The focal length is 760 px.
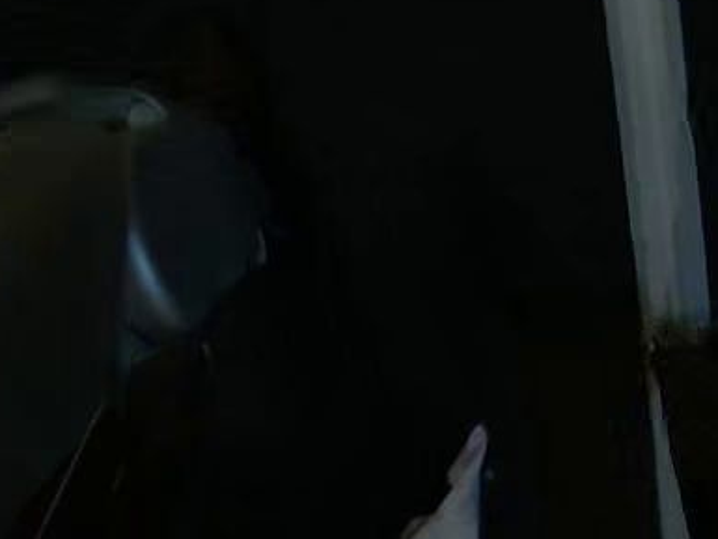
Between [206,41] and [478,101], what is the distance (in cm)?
20.6

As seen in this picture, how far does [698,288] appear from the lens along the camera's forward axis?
22.26 inches

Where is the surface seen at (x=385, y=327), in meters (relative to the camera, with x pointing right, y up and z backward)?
(0.021, -0.048, -0.622)

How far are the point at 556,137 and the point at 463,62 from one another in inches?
3.50

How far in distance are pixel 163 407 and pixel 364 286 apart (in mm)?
523

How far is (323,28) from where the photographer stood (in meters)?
0.555

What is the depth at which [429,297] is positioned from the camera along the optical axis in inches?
23.82

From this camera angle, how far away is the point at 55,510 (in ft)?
0.239

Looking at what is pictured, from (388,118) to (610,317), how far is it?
9.18 inches

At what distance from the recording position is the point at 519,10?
1.786 ft

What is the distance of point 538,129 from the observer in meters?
0.564

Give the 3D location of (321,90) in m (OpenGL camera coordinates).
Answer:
(-0.028, 0.133, -0.567)

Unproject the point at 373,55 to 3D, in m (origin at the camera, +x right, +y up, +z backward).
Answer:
(0.011, 0.157, -0.558)

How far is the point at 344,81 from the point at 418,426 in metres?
0.295

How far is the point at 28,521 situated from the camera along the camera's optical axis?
72 millimetres

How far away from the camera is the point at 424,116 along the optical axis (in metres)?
0.568

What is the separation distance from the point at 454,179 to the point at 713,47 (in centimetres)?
20.3

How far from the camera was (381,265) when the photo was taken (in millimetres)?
604
